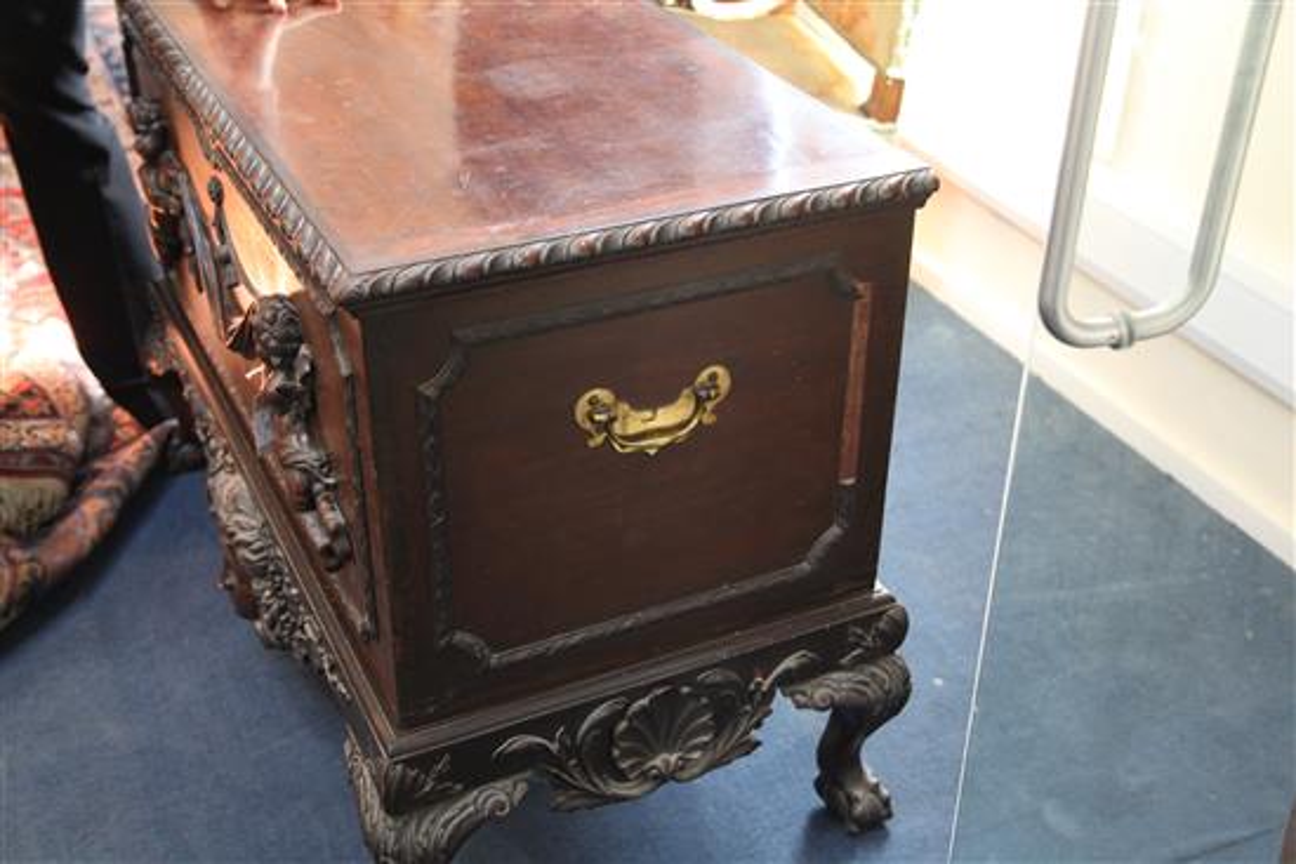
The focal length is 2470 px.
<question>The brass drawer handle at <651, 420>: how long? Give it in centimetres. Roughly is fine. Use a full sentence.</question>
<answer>The true length of the brass drawer handle at <651, 420>, not its pixel size, is 14 centimetres.</answer>
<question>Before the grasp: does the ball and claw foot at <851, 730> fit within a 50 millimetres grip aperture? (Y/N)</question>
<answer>N.</answer>
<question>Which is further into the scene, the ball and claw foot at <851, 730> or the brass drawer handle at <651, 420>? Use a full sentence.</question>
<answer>Between the brass drawer handle at <651, 420> and the ball and claw foot at <851, 730>, the one that lies farther from the camera is the ball and claw foot.</answer>
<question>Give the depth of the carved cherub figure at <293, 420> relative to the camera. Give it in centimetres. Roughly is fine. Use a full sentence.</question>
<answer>The z-distance from the camera to the carved cherub figure at <293, 420> is 234 centimetres.</answer>
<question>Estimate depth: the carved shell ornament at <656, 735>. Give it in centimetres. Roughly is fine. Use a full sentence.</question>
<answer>The camera is separated from the carved shell ornament at <656, 735> by 244 centimetres.</answer>
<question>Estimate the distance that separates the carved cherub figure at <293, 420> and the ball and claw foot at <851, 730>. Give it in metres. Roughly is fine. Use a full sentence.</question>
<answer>Going straight from the carved cherub figure at <293, 420> to the ball and claw foot at <851, 730> covers 0.71 metres.</answer>
